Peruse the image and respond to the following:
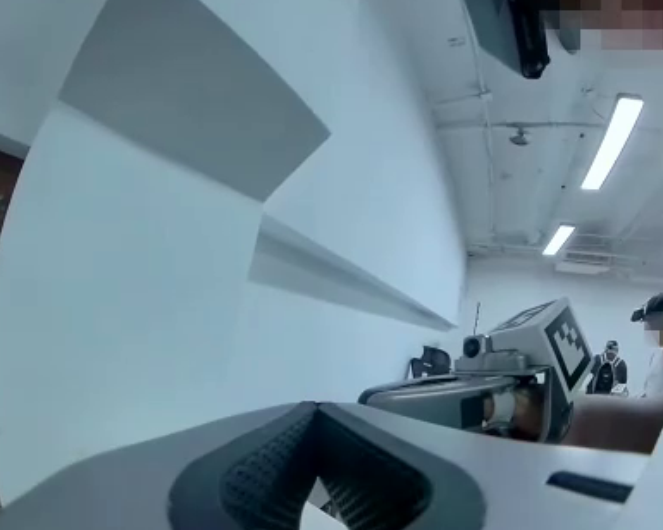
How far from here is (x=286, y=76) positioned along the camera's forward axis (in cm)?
35.0

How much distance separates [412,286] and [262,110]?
1429mm

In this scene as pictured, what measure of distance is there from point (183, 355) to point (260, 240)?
432 millimetres

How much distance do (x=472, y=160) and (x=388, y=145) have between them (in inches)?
70.07

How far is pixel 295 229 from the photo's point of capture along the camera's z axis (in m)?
0.659

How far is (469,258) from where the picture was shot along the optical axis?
4.563m

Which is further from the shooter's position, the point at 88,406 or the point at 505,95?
the point at 505,95

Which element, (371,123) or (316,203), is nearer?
(316,203)

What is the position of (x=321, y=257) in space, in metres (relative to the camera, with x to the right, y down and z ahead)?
(-0.037, -0.028, 0.934)

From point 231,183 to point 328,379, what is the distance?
977 millimetres

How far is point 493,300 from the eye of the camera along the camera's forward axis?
4123 millimetres

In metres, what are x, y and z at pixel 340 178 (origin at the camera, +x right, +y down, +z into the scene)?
(0.029, -0.282, 0.830)

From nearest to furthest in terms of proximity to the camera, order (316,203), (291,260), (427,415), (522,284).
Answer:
(427,415)
(316,203)
(291,260)
(522,284)

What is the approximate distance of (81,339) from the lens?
25.8cm

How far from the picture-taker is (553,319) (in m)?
0.166

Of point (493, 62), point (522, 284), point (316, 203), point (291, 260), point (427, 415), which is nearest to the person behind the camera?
point (427, 415)

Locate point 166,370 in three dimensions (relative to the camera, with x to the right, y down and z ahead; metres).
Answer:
(-0.268, 0.173, 0.361)

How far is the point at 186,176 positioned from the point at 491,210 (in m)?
3.798

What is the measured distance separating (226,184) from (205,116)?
13.3 centimetres

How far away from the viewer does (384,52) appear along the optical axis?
116.9cm

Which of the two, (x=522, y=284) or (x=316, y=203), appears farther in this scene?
(x=522, y=284)

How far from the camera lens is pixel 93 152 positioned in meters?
0.259

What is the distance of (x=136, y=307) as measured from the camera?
325 millimetres
